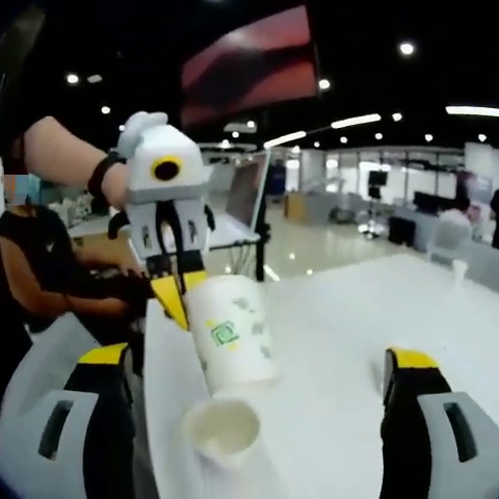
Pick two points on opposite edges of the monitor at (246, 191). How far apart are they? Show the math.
Real span ≈ 22.1 cm
Edge pixels: (239, 221), (256, 153)
Apparent span = √((256 - 239)² + (221 - 153)²) = 70 px
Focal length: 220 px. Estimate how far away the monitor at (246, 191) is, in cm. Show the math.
Distance from the camera = focal length · real span / apparent span = 220 · 22.1 / 70 = 69.5 cm
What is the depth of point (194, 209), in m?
0.215
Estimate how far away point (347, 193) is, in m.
5.010
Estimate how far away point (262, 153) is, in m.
0.583
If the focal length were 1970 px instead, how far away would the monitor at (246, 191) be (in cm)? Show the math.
Distance from the camera = focal length · real span / apparent span = 1970 · 22.1 / 70 = 622.0 cm
